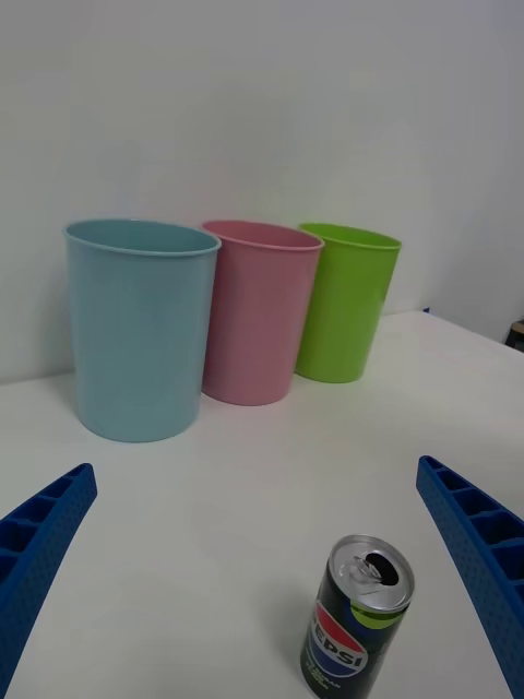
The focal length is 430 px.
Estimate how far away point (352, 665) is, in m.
0.258
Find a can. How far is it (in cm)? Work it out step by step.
Location: (357, 631)
Endpoints: (314, 607), (396, 633)
Apparent span = sqrt((396 - 314)**2 + (633 - 607)**2) = 86 px
Real span ~ 5.0 cm
Depth = focal length * real span / apparent span = 430 * 5.0 / 86 = 25.0 cm
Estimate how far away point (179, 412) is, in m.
0.503
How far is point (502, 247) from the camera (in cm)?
120.0
